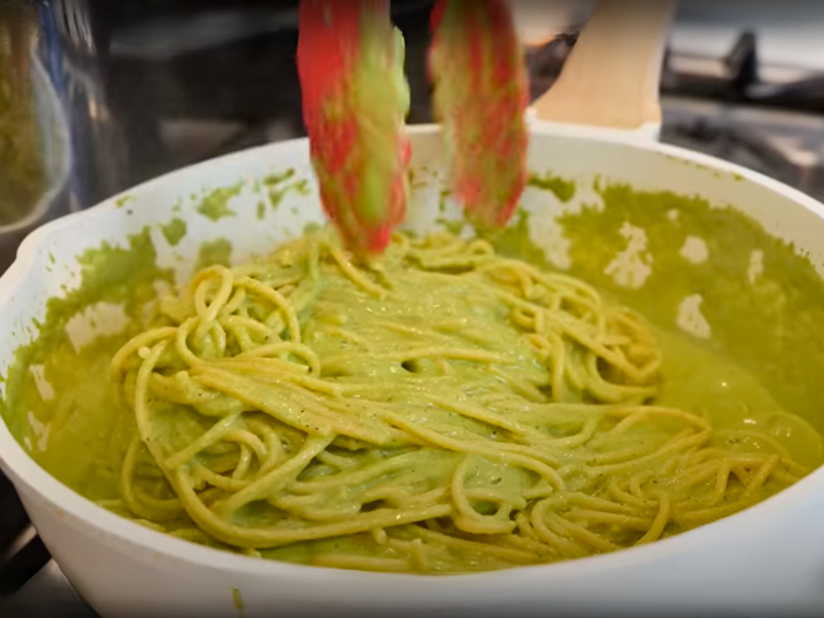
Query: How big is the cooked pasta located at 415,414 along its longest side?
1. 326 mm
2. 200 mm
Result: 2
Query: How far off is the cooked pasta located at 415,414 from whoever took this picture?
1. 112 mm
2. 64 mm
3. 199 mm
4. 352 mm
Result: 4
